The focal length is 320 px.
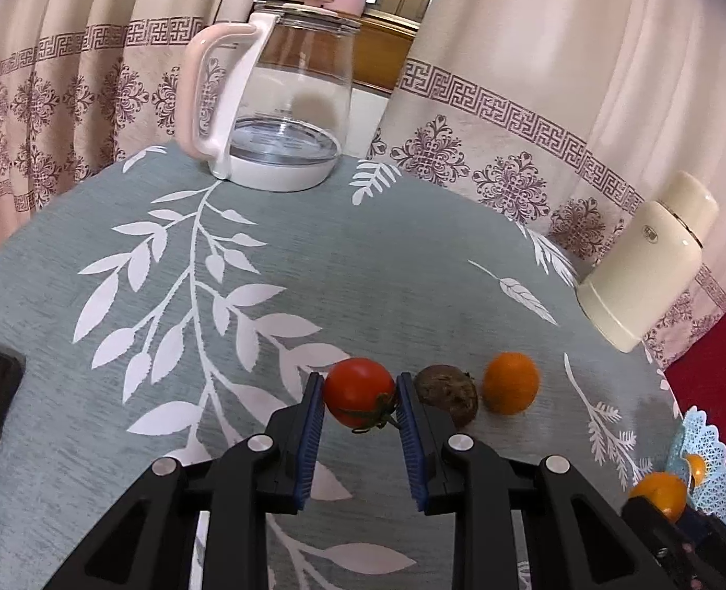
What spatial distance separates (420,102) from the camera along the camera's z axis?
1.266ft

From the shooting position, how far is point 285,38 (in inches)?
8.38

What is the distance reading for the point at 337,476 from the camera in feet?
0.431

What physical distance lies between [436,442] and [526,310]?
24.7 cm

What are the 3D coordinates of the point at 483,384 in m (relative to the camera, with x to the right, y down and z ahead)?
(0.078, 0.058, 0.192)

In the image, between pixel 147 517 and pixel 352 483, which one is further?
pixel 352 483

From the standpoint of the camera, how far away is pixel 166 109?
0.379 meters

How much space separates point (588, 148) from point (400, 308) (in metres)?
0.474

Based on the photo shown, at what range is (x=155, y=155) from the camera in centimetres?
27.7

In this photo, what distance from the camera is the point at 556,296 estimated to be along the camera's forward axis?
0.339 m

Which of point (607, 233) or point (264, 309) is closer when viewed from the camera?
point (264, 309)

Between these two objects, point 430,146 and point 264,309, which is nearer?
point 264,309

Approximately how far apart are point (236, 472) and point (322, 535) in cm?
7.6

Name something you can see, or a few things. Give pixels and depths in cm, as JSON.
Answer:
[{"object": "round table", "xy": [387, 285], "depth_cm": 24.1}, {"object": "small orange", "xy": [511, 382], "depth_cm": 17.3}, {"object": "red tomato", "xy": [357, 390], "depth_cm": 10.9}, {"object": "dark brown wrinkled fruit", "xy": [448, 393], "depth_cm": 16.3}, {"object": "pink handle", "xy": [196, 82], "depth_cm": 18.8}]

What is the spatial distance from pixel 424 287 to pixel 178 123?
0.252m

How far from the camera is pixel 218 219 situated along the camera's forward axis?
0.233m

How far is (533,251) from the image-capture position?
1.327ft

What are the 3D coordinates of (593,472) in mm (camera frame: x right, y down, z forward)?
(174, 131, 166)
